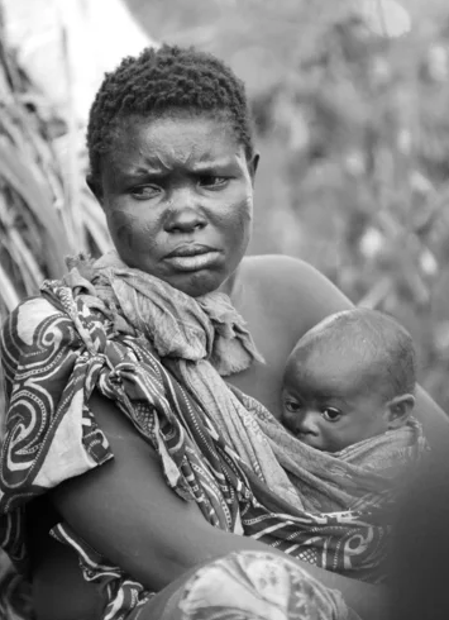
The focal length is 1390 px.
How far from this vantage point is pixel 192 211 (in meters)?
2.74

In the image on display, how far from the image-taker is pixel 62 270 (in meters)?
3.70

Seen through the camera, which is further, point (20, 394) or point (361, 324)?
point (361, 324)

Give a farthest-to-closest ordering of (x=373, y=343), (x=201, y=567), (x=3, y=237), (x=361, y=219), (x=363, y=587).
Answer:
(x=361, y=219), (x=3, y=237), (x=373, y=343), (x=363, y=587), (x=201, y=567)

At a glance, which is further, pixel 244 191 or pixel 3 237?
pixel 3 237

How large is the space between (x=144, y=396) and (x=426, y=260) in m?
3.29

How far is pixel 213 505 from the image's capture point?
2.52 meters

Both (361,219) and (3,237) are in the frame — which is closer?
(3,237)

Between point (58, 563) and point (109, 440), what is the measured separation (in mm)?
389

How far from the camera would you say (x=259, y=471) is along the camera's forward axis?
106 inches

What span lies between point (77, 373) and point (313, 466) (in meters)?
0.58

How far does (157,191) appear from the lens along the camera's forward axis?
276cm

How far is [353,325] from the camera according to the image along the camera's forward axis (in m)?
2.97

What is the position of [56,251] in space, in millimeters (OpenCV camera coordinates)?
(-451, -158, 3736)

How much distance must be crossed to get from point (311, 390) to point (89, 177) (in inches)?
25.3

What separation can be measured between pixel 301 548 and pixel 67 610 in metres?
0.47

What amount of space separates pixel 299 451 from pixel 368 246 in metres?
2.99

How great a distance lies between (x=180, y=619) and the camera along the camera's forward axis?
209 cm

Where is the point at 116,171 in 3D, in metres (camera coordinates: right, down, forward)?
(-0.21, -0.27, 2.75)

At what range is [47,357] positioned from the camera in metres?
2.51

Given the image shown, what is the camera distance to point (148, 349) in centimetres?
263

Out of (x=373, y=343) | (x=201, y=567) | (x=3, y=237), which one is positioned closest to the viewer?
(x=201, y=567)

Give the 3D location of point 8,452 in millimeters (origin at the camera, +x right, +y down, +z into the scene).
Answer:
(-384, 253, 2470)
